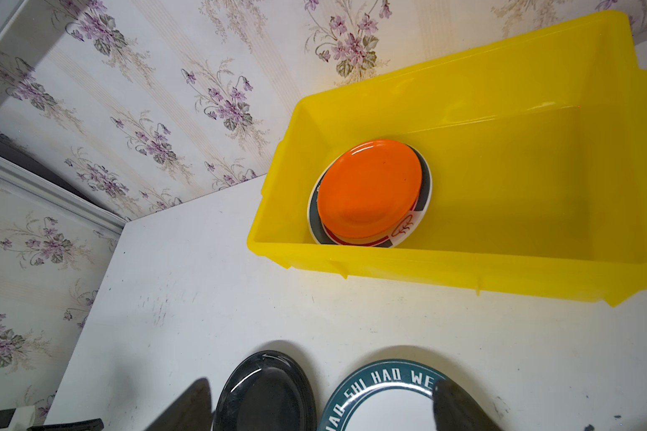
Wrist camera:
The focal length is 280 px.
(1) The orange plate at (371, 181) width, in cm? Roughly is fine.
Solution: 15 cm wide.
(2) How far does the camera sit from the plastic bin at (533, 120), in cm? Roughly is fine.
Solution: Roughly 34 cm from the viewpoint.
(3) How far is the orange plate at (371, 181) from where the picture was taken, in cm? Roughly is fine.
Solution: The depth is 40 cm.
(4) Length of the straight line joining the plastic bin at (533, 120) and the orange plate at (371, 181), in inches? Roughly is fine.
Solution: Close to 8 in.
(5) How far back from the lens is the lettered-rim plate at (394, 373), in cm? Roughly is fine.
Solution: It's roughly 29 cm from the lens.
